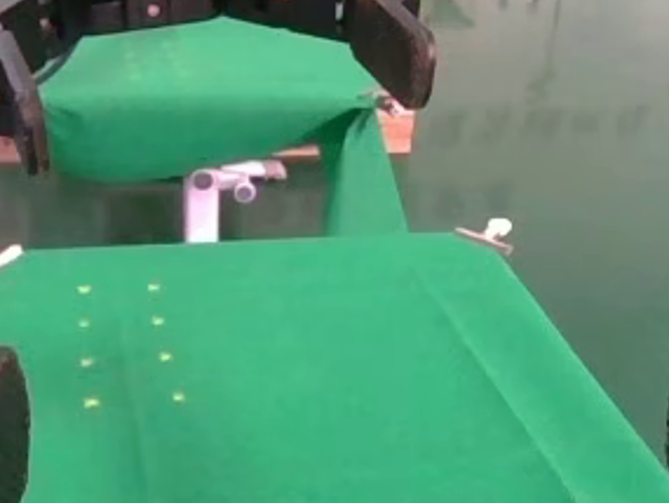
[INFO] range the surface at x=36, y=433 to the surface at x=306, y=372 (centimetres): 24.2
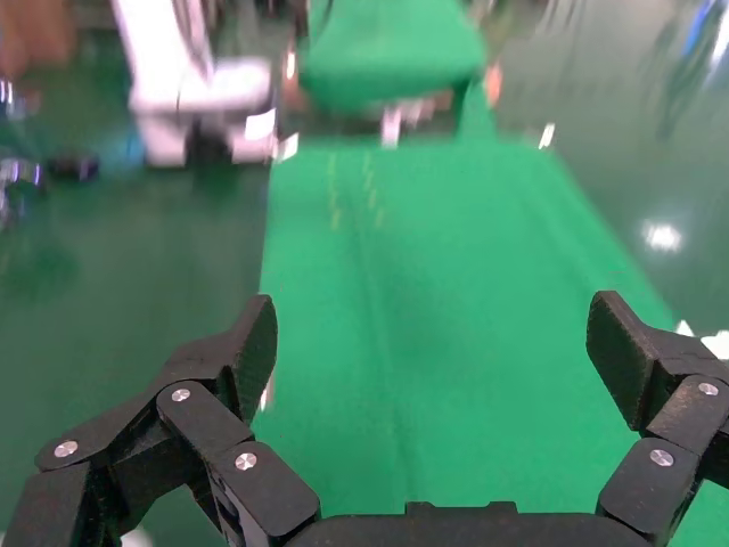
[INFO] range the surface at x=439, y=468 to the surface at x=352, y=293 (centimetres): 27.9
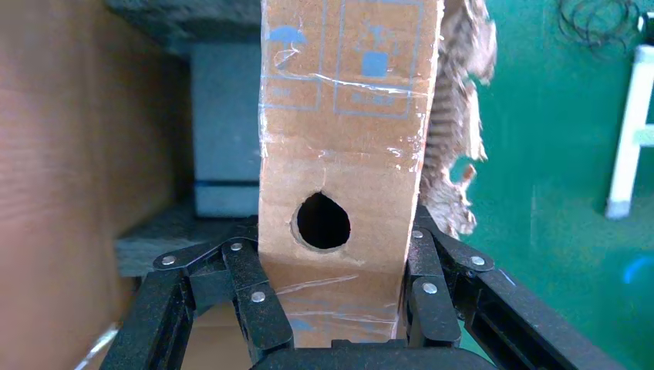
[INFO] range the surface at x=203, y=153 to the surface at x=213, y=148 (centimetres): 1.3
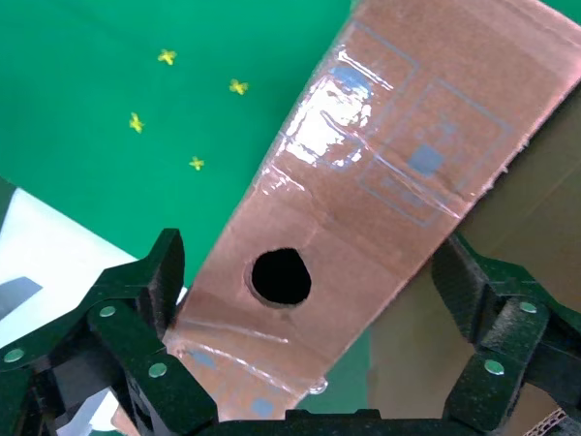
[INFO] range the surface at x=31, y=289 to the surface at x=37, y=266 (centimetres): 3.3
